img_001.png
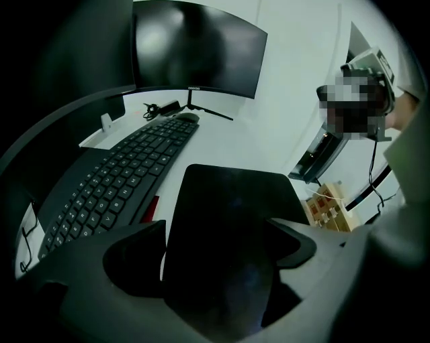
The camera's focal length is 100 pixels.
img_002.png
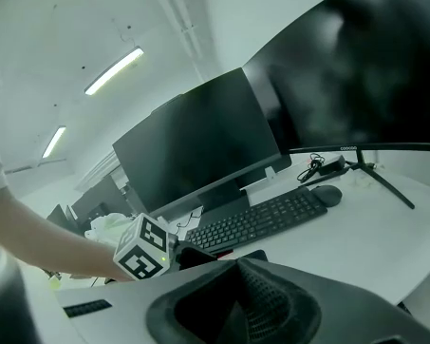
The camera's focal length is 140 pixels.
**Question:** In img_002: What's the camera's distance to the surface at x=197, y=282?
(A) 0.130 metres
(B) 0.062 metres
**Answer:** B

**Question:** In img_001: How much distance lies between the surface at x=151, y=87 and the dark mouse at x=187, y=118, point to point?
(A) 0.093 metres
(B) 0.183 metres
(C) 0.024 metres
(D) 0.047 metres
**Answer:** B

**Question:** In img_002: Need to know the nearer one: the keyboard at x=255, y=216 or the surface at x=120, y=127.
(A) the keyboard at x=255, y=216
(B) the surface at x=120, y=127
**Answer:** A

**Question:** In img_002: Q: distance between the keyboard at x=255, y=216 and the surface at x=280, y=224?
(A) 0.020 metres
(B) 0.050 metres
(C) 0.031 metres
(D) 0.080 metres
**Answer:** D

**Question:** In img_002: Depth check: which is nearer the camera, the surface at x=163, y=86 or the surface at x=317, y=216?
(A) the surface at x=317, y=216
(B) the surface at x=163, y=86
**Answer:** A

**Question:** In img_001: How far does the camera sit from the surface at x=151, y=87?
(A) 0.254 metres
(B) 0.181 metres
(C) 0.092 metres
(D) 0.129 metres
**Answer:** A

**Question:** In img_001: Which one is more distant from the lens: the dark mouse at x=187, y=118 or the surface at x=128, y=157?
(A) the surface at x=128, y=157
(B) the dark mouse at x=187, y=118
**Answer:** B

